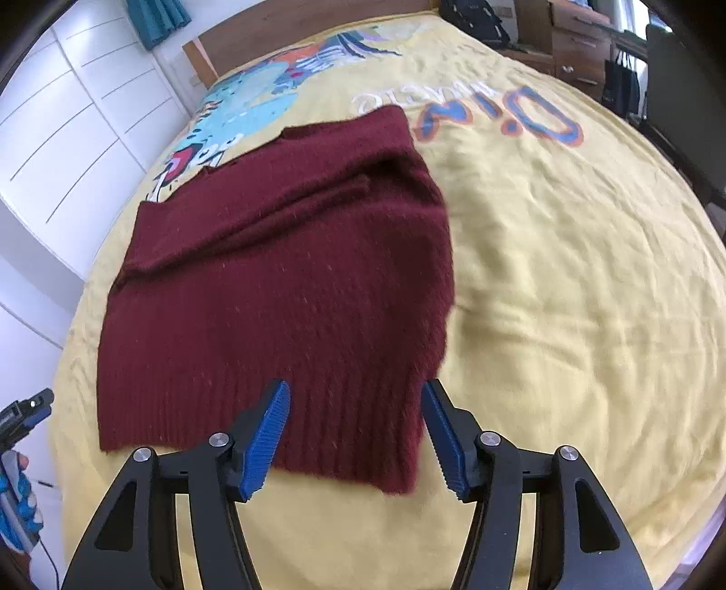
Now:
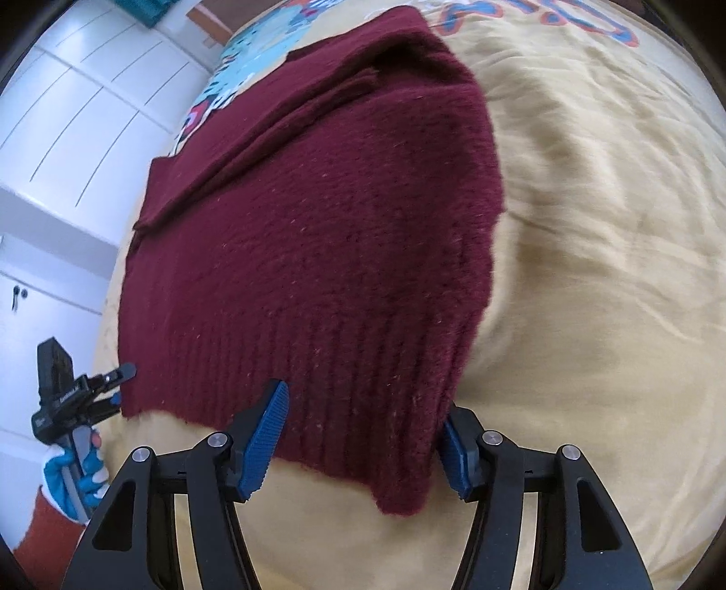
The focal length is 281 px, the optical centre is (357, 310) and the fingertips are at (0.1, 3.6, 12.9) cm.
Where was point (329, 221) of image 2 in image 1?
[335, 304]
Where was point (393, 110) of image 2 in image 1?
[383, 222]
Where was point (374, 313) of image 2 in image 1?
[372, 368]
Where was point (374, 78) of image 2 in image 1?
[367, 187]
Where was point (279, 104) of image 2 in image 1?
[287, 190]
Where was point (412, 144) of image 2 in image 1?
[398, 255]
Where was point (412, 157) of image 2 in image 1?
[398, 265]
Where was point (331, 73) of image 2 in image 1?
[334, 175]
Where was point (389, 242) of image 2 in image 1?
[381, 324]
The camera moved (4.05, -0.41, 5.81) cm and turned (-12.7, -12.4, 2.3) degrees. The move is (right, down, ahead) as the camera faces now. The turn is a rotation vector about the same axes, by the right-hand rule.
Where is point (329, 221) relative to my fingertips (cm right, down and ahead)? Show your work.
In image 1: (335, 304)
Lens distortion: small
Corrected for the turn = (335, 304) rotated by (12.7, 12.4, -2.3) degrees = (395, 240)
Parallax in x = 395 - 329 = 66 px
Pixels from centre = 395 - 357 = 38 px
Depth = (focal length × move right - pixels from centre × move ahead) / parallax = (281 × 4.05 - 38 × 5.81) / 66 = (1138.05 - 220.78) / 66 = 917.27 / 66 = 13.9 cm
Right of the camera ≈ -1.4 cm
Down from the camera ≈ -4.6 cm
Offset = (right, down, depth) - fingertips = (-1.4, -4.6, 13.9) - (0.1, 3.6, 12.9) = (-1.5, -8.2, 1.0) cm
Would the fingertips close on that exact spot? no
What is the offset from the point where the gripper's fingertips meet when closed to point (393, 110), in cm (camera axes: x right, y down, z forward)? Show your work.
In image 1: (383, 222)
Lens distortion: too large to triangulate
Depth by eye ≈ 12.7 cm
Right of the camera ≈ 2.0 cm
Down from the camera ≈ -11.2 cm
Offset = (right, down, depth) - fingertips = (2.0, -11.2, 12.7) - (0.1, 3.6, 12.9) = (1.9, -14.8, -0.2) cm
Would the fingertips close on that exact spot? no
